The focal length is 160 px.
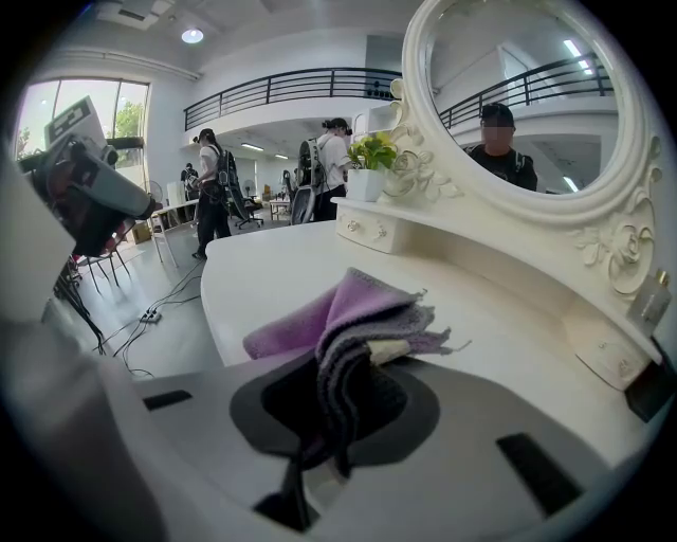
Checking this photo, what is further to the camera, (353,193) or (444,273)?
(353,193)

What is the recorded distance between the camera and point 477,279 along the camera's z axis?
247 mm

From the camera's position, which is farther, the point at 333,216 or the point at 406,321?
the point at 333,216

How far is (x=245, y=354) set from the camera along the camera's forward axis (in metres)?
0.112

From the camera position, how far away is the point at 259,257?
0.267 meters

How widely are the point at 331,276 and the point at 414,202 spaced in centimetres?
27.8

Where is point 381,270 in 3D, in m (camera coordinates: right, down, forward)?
(0.072, 0.004, 0.256)

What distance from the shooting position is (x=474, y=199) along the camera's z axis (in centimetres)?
24.3

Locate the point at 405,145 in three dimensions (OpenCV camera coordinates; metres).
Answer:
(0.162, -0.290, 0.306)

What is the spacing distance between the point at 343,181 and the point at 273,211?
3064 millimetres

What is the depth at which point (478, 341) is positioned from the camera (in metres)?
0.132

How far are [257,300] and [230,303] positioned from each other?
1.31 inches

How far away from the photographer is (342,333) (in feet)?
0.264

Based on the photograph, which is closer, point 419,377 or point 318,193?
point 419,377

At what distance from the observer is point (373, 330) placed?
75mm

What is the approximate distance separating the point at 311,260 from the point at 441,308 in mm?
209

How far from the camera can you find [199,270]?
1.576 meters
